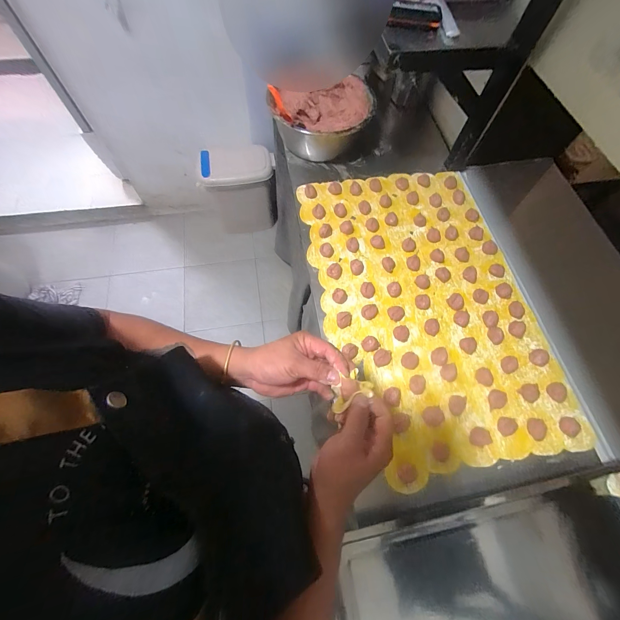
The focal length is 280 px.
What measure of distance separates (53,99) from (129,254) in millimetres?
1344

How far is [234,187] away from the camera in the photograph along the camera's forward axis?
4.450 feet

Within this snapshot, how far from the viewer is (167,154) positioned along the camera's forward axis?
139.8cm

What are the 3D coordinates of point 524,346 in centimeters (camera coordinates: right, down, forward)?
(47.0, 8.0, 61.7)

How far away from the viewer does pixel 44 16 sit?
1.014 meters

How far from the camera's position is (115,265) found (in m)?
1.566

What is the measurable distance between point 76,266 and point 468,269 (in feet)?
6.146

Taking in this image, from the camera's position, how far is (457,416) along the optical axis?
560 millimetres

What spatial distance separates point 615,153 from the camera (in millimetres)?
523

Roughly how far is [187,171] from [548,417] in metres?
1.702

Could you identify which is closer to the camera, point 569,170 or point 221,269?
point 569,170

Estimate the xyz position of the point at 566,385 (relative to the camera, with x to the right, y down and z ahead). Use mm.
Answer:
(532, 157, 583)

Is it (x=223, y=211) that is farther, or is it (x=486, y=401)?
(x=223, y=211)

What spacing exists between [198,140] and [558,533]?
2016 millimetres

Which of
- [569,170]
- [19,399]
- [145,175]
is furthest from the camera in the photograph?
[145,175]

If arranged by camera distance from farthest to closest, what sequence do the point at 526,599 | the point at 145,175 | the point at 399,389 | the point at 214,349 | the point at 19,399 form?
the point at 145,175 → the point at 526,599 → the point at 399,389 → the point at 214,349 → the point at 19,399

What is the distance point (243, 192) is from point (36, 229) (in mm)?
1199

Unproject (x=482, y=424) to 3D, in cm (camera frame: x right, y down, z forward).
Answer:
(33.7, 22.3, 55.1)

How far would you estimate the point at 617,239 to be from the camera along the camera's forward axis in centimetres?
99.6

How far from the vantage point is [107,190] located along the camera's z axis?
5.567 ft

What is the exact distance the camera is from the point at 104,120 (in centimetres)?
132.1

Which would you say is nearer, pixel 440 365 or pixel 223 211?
pixel 440 365

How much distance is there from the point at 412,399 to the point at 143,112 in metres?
1.592
